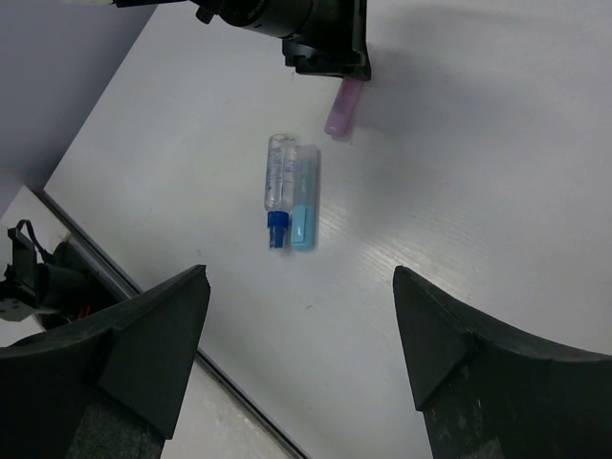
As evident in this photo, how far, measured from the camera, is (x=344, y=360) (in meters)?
0.34

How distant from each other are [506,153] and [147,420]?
34.2 cm

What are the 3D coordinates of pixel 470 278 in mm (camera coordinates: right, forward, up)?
(133, 318, -44)

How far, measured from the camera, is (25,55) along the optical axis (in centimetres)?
58.8

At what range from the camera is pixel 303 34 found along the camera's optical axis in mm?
295

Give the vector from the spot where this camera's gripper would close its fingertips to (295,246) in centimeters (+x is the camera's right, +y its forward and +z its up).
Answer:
(-1.4, 23.7, -0.1)

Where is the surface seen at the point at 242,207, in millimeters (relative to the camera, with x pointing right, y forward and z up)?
(-85, 445, 23)

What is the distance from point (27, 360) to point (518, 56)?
42.5 centimetres

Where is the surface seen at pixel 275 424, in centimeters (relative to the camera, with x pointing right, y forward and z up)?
(-3.7, 35.3, -18.7)

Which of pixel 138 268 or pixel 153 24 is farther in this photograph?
pixel 153 24

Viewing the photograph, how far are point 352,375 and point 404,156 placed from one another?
0.21 m

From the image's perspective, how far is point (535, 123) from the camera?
33.1cm

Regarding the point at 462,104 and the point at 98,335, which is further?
the point at 462,104

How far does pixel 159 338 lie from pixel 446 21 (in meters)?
0.43

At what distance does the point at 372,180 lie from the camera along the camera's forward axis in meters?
0.38

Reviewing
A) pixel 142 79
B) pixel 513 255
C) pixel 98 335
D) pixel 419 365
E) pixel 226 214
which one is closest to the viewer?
pixel 98 335

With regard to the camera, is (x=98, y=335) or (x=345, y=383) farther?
(x=345, y=383)

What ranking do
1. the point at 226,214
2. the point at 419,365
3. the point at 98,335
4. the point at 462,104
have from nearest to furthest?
1. the point at 98,335
2. the point at 419,365
3. the point at 462,104
4. the point at 226,214

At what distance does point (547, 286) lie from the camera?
29.2 centimetres

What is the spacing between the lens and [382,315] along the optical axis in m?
0.34

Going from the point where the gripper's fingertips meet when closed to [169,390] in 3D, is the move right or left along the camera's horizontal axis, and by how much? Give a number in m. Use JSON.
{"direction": "left", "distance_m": 0.037}

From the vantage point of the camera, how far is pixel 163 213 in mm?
499

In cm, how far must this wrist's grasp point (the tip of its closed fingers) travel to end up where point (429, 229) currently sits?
22.6

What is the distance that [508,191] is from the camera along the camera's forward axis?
1.066 ft

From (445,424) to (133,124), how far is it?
62.4cm

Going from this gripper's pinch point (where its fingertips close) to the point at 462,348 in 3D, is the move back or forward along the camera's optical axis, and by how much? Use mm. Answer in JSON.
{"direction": "back", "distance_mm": 71}

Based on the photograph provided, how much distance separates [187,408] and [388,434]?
0.21 metres
